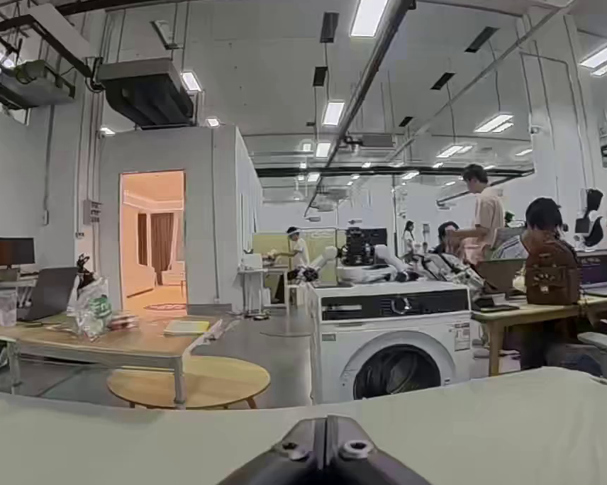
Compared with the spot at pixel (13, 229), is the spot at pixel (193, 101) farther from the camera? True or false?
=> true
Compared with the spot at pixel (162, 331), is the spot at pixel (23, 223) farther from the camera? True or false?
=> true
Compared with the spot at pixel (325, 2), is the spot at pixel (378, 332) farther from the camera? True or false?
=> false
